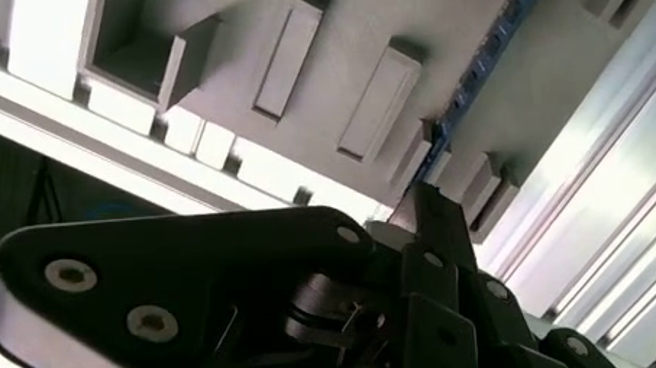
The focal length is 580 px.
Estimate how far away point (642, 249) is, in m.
0.31
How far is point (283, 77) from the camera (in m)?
0.26
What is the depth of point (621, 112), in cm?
26.9
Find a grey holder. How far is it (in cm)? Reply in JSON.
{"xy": [154, 74], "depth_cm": 24.6}
